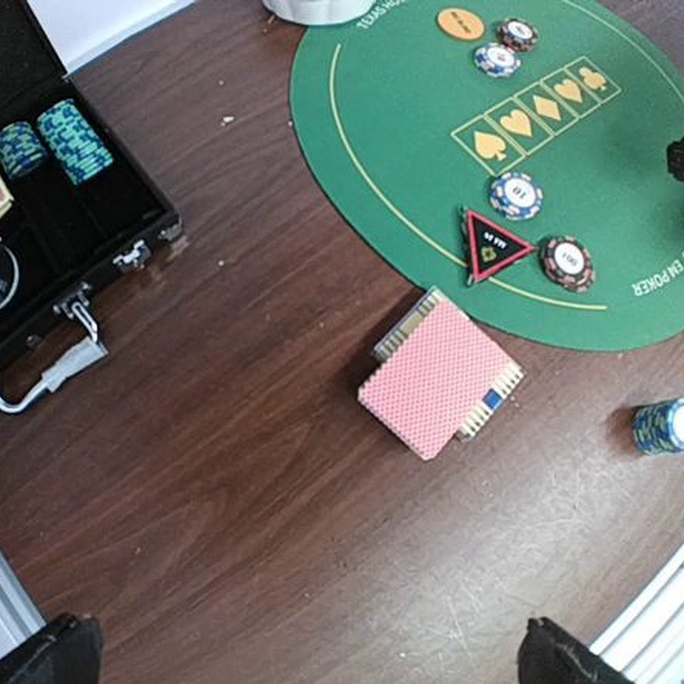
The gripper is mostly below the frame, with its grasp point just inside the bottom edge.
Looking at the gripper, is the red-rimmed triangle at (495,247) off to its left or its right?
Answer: right
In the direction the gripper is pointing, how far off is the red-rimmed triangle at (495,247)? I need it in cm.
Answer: approximately 31.9 cm
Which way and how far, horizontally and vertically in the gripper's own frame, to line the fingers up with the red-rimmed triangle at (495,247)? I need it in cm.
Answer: right by 14.7 cm / up by 3.1 cm
